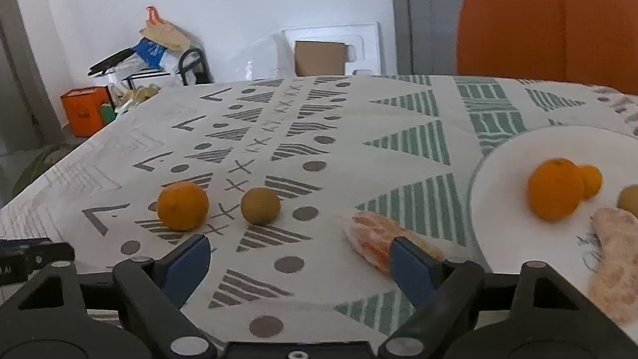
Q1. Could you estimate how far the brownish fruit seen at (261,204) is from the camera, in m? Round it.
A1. Around 0.25 m.

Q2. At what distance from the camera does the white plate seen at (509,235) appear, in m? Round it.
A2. 0.18 m, roughly.

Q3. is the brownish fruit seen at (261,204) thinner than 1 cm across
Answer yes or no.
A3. No.

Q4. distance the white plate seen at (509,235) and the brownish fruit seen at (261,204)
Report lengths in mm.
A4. Somewhere around 162 mm.

